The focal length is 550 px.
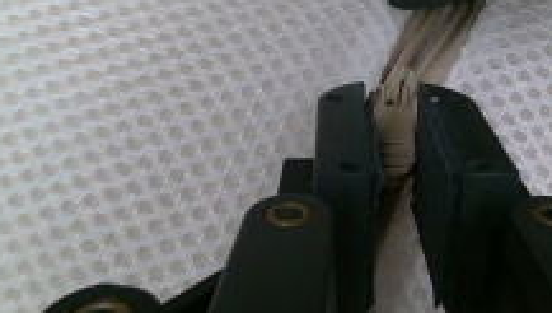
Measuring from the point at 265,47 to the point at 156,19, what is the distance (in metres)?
0.026

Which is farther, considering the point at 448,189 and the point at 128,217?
the point at 128,217

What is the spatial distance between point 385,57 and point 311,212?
0.064m

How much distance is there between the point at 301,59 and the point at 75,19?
5.2 centimetres

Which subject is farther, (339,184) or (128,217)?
(128,217)

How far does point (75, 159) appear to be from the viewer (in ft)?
0.403

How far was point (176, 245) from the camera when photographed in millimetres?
117

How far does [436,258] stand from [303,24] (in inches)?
2.62

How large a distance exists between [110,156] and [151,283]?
0.028 meters

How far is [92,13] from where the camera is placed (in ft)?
0.427

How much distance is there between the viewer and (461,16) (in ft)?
0.404

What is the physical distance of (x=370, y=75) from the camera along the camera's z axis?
0.122 meters

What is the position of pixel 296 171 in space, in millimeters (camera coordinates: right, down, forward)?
(4, 2, 90)

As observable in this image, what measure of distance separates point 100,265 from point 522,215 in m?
0.085

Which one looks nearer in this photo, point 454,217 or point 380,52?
point 454,217

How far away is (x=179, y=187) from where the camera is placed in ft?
0.393

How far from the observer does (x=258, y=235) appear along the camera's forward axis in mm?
67

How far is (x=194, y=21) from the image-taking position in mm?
128

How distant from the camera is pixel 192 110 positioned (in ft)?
0.405

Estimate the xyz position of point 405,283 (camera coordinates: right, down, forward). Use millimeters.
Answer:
(27, 26, 112)

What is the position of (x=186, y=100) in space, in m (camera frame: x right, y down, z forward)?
(-0.019, -0.012, 0.124)
